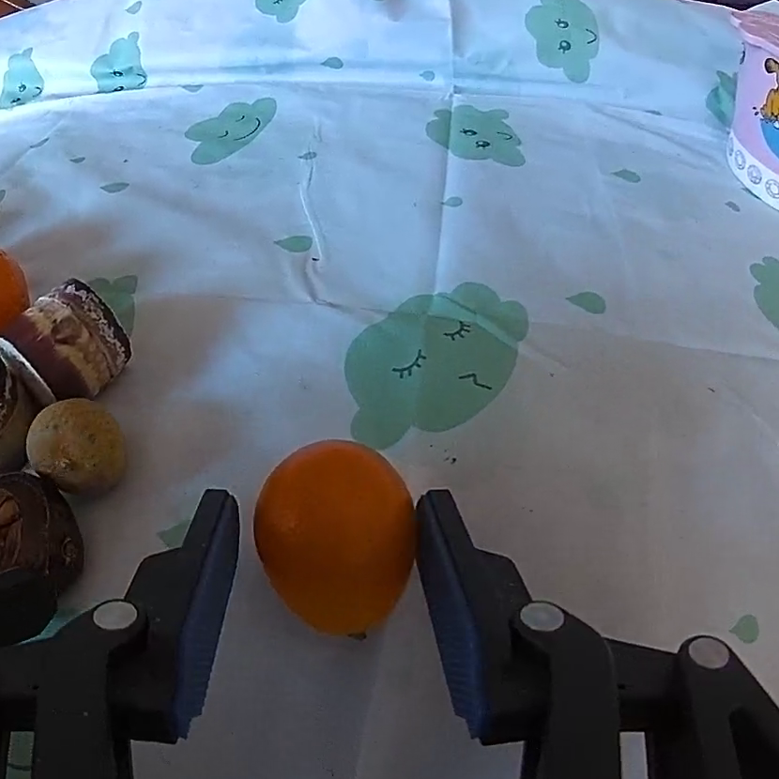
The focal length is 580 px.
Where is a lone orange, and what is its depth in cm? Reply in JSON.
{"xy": [335, 536], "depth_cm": 10.2}
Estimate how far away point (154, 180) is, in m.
0.254
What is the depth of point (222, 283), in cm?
19.8
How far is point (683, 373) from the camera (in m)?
0.155
